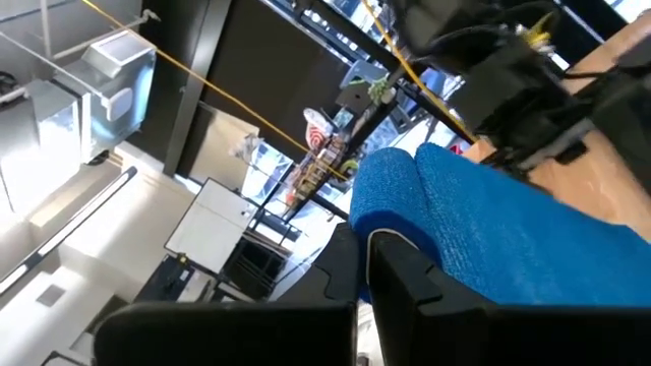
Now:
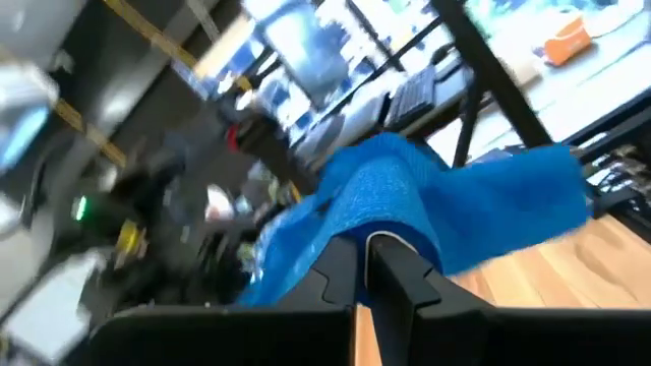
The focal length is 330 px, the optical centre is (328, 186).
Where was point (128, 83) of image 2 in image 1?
[207, 18]
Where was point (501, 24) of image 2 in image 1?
out of view
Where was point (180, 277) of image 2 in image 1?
moved
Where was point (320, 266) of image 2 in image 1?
on the gripper
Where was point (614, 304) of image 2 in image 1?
out of view
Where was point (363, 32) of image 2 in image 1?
out of view
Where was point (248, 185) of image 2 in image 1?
[345, 95]
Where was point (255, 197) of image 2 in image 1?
[355, 104]
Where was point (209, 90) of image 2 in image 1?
[283, 4]
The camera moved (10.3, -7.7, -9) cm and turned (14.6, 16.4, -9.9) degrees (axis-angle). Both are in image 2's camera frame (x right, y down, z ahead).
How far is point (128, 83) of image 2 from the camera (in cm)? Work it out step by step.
Match in image 1: (207, 18)
Lens distortion: small
Corrected for the turn = (207, 18) rotated by (-14.6, -16.4, 9.9) degrees = (131, 72)
Disparity in y = 72 - 83 = -11 px
Pixels from centre = 72 - 186 = -114 px
Depth = (focal length * move down - pixels from centre * move ahead) / disparity = (330 * (-7.7) - (-114) * (-9)) / (-11) = (-2541 - 1026) / (-11) = -3567 / (-11) = 324.3 cm
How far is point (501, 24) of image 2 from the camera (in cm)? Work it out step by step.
Match in image 1: out of view, so can't triangulate
Depth by eye: about 277.9 cm
